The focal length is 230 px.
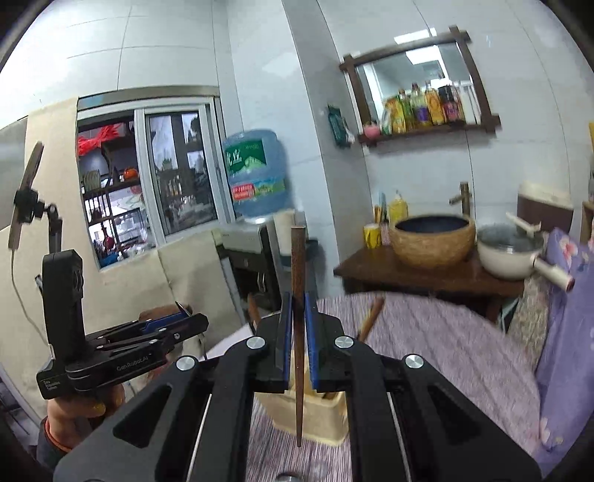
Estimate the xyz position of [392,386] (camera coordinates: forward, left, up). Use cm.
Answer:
(6.3, -3.4, -5.2)

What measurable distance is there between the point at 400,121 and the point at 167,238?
1241 millimetres

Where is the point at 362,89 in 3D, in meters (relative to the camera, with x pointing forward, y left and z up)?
(1.022, -0.363, 0.827)

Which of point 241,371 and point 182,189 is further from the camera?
point 182,189

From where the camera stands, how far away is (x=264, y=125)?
107.5cm

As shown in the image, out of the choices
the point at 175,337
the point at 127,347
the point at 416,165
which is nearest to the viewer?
the point at 127,347

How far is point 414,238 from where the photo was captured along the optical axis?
0.727 meters

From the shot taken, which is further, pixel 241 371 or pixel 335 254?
pixel 335 254

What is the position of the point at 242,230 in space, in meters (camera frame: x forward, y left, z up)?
(0.961, 0.234, 0.041)

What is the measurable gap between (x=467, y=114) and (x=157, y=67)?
1.516 metres

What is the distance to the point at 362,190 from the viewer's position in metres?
1.168

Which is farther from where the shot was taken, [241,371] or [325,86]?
[325,86]

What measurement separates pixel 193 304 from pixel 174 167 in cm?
69.9

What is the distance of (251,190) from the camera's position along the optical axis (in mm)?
941

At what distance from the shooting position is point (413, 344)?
1.428 feet

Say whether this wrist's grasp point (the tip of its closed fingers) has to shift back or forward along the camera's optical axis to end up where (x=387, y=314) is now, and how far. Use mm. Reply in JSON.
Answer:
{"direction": "forward", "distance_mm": 446}

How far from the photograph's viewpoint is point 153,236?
905mm

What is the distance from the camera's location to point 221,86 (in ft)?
3.464

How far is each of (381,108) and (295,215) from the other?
2.531ft

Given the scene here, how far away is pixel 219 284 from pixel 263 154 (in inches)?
26.97

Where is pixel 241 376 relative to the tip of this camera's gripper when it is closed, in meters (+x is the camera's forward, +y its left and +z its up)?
(-0.067, 0.019, -0.007)

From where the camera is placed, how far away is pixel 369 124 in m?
1.052

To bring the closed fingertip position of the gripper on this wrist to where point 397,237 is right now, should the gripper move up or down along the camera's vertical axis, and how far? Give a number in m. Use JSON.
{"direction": "up", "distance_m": 0.045}

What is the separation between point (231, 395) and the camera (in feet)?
0.175

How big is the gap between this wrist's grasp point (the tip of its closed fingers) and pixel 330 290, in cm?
102.9

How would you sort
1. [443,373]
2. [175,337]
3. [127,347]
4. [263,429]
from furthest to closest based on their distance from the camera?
[443,373] > [263,429] > [175,337] > [127,347]

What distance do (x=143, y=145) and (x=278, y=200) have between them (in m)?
0.712
